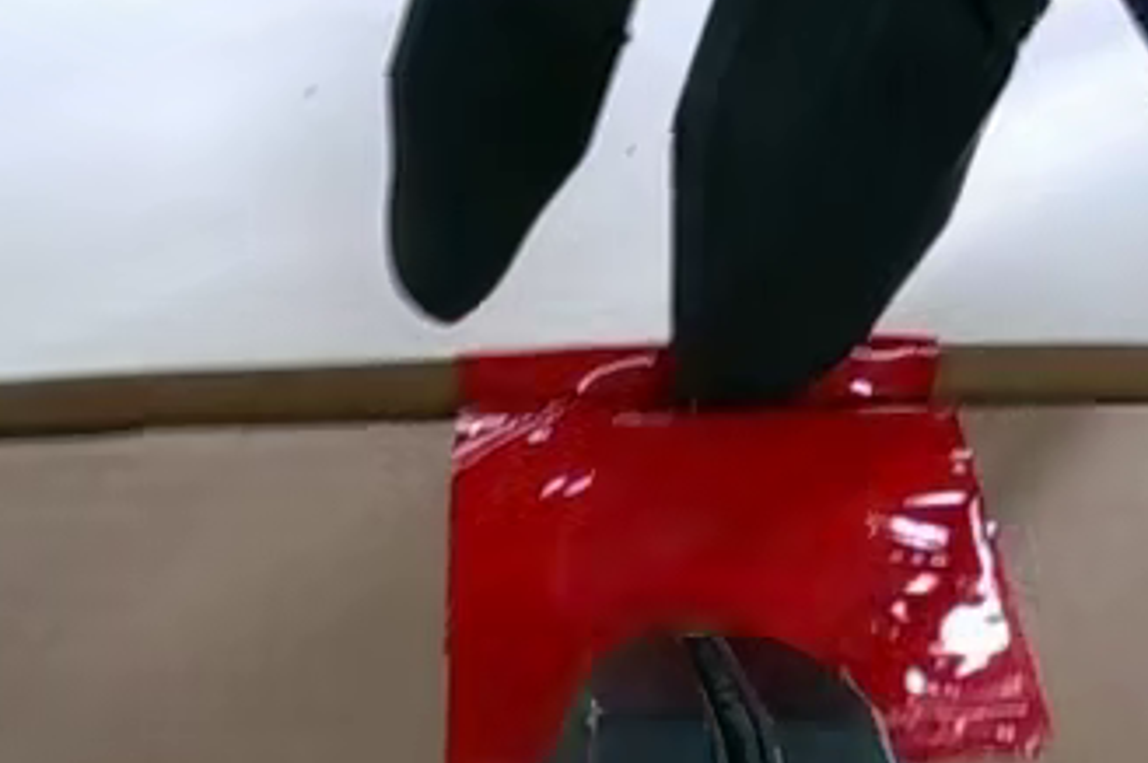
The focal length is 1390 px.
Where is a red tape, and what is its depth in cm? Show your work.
Position in the image: (820, 526)
Edge pixels: (449, 576), (994, 540)
Size in pixels = sqrt((994 - 449)^2 + (576 - 540)^2) = 546 px
True size ≈ 4.6 cm
Depth = focal length * true size / size in pixels = 1390 * 4.6 / 546 = 11.7 cm
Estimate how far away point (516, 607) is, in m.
0.11
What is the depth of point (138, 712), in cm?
10.5
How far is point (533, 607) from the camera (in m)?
0.11
